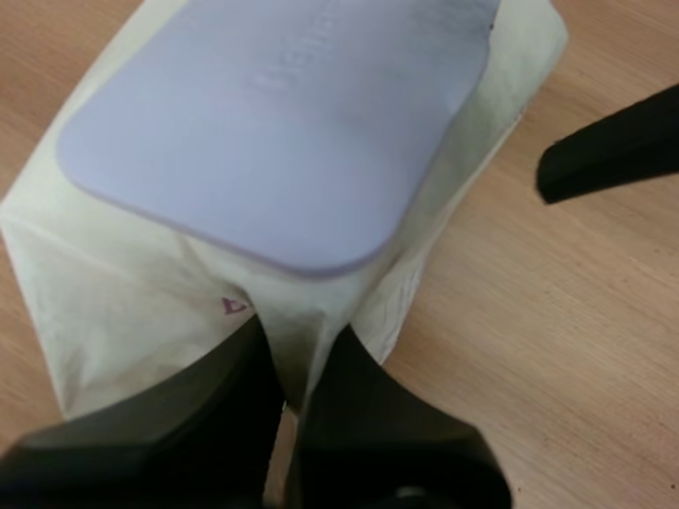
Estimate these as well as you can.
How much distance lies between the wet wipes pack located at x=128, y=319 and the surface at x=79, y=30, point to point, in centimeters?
12.6 centimetres
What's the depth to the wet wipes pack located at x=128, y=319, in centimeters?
15.6 centimetres
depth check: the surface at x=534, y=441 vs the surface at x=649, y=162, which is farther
the surface at x=534, y=441
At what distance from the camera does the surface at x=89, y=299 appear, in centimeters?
15.6 centimetres
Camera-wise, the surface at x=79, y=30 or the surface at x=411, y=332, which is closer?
the surface at x=411, y=332
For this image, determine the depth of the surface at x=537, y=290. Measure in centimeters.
16.4 centimetres
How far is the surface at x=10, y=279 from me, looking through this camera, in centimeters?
15.3 centimetres
